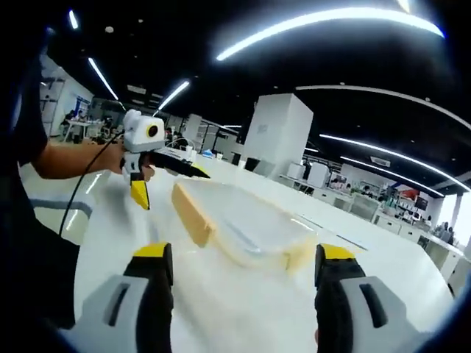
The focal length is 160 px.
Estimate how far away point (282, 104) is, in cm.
306.2
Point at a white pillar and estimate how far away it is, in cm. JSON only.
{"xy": [282, 120], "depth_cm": 304.1}
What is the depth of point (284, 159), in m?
3.210
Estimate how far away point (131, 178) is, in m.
0.182
